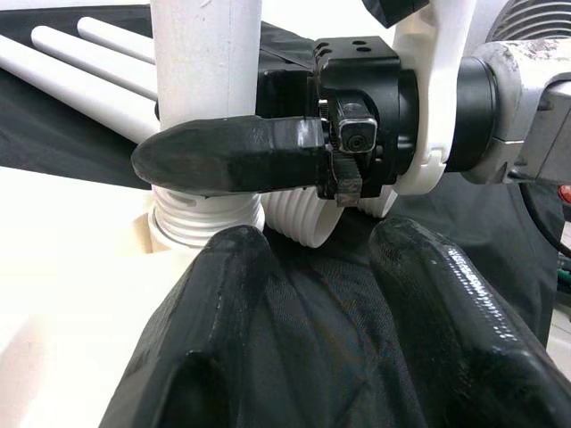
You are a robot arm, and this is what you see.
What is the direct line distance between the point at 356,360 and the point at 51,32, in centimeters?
35.3 centimeters.
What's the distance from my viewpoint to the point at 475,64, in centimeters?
13.2 centimeters.
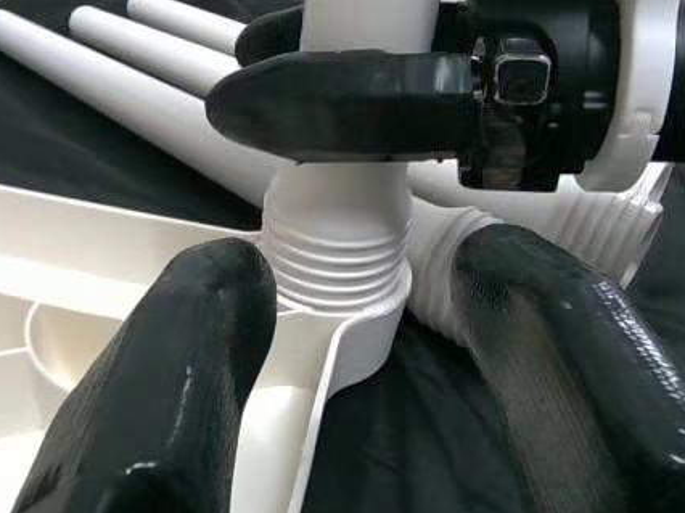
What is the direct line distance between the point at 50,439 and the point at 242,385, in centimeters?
2.4 centimeters.
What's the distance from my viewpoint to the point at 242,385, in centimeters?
8.1 centimeters.
